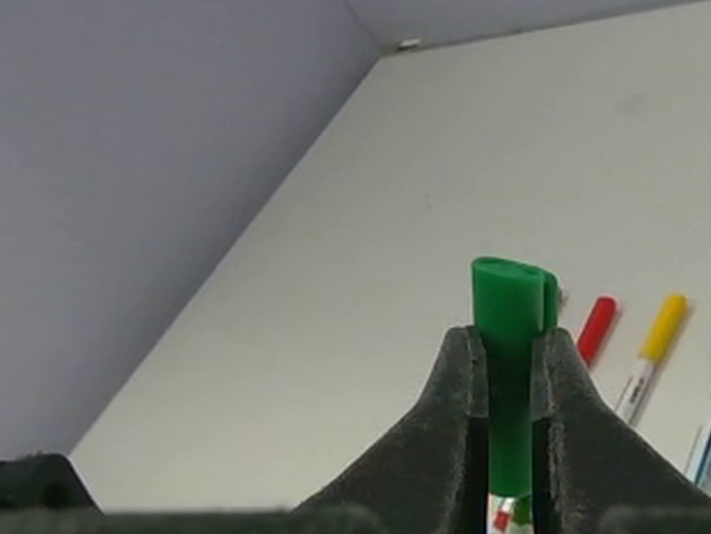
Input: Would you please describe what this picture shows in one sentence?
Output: A dark two-fingered gripper holds a green object above a white surface where several markers lie, with grey walls or panels along the edges.
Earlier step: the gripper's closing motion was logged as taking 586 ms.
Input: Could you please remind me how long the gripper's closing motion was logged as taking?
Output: The gripper's closing motion was logged as taking 586 ms.
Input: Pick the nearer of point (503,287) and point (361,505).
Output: Point (361,505).
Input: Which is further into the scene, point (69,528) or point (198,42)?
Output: Point (198,42).
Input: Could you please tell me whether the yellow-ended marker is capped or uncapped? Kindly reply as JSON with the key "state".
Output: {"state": "capped"}
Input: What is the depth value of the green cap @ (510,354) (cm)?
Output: Approximately 13.2 cm.
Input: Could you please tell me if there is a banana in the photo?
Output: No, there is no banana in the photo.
